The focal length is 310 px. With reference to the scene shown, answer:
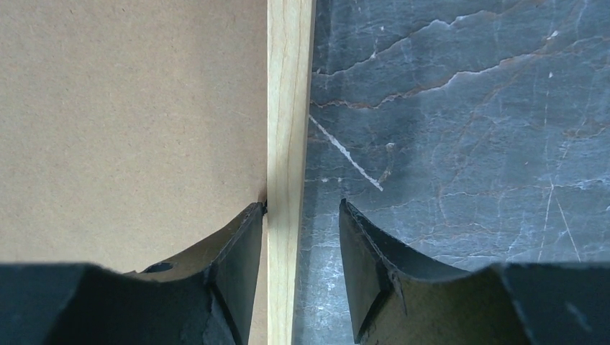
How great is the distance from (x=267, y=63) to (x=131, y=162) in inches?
3.42

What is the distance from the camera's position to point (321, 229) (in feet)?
0.550

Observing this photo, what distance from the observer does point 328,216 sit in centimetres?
16.3

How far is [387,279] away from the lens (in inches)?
2.54

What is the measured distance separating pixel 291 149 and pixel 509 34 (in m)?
0.093

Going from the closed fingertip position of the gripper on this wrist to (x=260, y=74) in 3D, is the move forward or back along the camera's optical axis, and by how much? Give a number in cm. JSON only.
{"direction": "back", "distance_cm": 2.5}

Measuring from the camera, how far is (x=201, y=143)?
0.468 ft

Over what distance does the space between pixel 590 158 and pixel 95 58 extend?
21.4 cm

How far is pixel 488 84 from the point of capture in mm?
122

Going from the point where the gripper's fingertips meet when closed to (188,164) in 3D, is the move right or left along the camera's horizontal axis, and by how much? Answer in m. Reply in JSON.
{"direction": "left", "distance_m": 0.054}

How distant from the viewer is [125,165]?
154 mm

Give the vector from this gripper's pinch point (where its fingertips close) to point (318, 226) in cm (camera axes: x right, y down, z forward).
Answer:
(1.0, 1.1, 1.7)

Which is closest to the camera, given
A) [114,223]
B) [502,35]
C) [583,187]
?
[502,35]

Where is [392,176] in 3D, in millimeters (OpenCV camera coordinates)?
(42, 1, 147)

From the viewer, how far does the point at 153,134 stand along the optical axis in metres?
0.144

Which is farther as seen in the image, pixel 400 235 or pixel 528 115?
pixel 400 235

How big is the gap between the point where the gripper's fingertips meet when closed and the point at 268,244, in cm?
3.0

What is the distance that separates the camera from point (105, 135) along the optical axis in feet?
0.482

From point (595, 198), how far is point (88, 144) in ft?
0.782

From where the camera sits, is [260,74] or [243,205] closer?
[260,74]

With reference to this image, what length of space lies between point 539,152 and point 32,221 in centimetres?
26.8

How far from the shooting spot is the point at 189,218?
16.5 cm

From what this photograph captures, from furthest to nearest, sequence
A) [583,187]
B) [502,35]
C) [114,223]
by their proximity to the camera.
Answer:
[114,223]
[583,187]
[502,35]

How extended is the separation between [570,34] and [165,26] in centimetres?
15.0

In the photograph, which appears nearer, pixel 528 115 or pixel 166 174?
pixel 528 115

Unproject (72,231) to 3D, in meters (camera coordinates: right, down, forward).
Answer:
(-0.136, 0.034, 0.181)

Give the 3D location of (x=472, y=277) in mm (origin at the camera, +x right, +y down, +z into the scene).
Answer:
(20, 12, 37)
